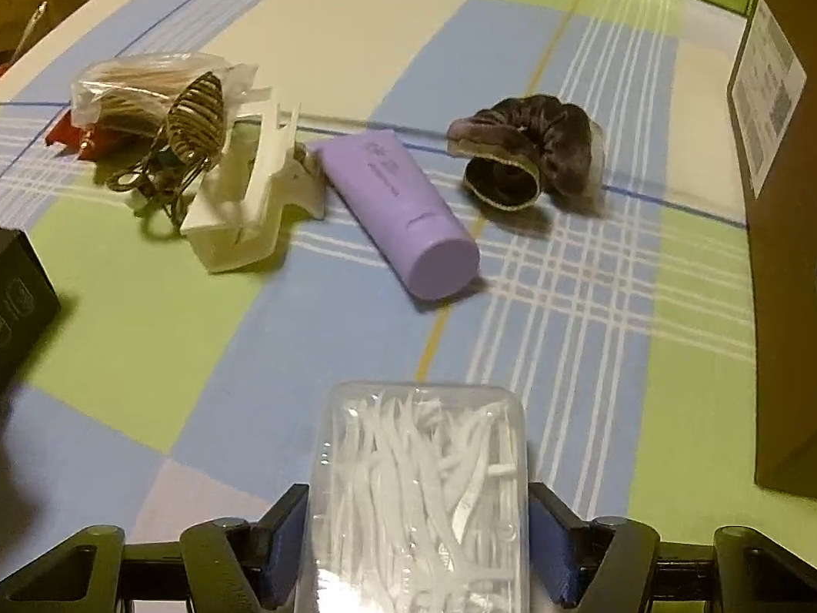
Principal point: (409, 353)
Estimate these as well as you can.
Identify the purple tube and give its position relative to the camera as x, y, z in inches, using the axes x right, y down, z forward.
(-0.5, -2.5, 8.2)
